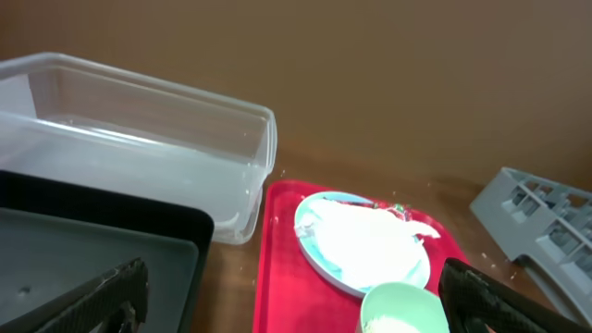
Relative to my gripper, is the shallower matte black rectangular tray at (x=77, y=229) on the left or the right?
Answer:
Left!
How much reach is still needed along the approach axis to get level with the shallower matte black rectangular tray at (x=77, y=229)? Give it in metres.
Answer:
About 0.170 metres, forward only.
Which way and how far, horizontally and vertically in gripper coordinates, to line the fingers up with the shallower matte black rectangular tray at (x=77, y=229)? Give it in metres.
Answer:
Go 0.221 metres to the left and 0.116 metres down.
